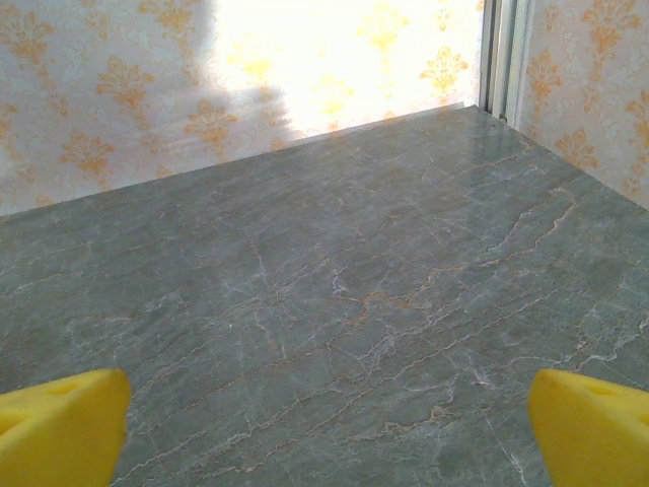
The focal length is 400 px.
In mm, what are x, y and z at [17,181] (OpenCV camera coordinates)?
(-354, -67, 447)

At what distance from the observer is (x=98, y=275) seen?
12.49 inches

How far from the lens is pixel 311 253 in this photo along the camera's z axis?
29.6 centimetres

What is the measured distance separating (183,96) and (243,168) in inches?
4.10

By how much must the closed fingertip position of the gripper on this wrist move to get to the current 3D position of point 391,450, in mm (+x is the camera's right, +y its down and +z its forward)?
(28, 58, 81)

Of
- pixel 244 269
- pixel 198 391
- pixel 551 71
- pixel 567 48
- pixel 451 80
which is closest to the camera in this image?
pixel 198 391

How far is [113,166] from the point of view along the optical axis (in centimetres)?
45.9

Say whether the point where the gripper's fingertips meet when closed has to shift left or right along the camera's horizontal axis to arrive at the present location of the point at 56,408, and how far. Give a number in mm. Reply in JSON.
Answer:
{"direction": "left", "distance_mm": 50}

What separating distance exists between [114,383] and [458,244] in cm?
23.7

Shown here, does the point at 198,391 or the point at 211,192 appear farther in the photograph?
the point at 211,192

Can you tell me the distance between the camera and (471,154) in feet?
1.236

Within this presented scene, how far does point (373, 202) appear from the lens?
0.337m

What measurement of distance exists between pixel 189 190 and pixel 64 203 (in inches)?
5.93

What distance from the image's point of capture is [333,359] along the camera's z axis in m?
0.218

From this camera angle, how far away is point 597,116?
36.9cm

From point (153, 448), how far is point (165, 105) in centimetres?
36.0

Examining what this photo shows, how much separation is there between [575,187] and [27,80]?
1.697ft

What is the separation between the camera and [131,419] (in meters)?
0.208

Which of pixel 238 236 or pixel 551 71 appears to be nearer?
pixel 238 236

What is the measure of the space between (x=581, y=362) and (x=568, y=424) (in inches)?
5.40

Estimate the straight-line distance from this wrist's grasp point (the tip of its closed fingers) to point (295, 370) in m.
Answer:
0.129

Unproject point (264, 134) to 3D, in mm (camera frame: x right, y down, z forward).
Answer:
(-77, -126, 474)

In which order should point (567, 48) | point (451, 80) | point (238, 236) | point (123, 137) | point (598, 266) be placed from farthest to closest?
point (451, 80) → point (123, 137) → point (567, 48) → point (238, 236) → point (598, 266)

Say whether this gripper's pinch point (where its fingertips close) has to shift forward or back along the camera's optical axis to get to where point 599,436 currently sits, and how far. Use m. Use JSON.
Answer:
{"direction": "back", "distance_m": 0.022}

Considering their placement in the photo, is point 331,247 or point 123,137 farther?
point 123,137

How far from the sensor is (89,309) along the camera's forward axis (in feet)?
0.932

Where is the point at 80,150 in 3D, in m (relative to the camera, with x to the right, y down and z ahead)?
(-0.279, -0.101, 0.442)
